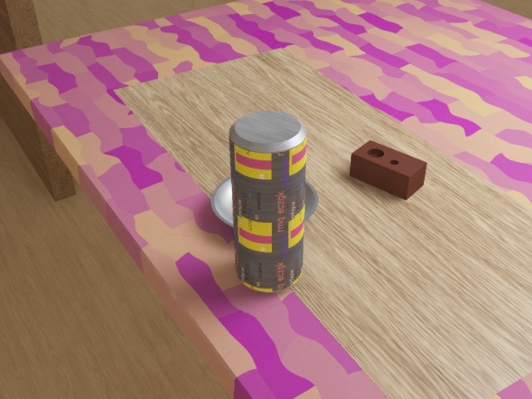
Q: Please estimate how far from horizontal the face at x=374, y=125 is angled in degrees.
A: 0
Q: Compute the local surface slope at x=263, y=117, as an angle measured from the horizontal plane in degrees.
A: 0
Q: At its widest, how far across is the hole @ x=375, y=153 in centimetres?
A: 1.6
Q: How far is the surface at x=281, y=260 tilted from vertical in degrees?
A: 0
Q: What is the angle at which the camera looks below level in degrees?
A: 36
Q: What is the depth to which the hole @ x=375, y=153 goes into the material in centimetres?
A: 0.6
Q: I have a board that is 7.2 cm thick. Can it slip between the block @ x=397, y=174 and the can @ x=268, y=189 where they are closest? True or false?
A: True.
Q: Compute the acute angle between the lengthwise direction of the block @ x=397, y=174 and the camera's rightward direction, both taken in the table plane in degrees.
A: 41
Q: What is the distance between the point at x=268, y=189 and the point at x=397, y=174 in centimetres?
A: 19.1
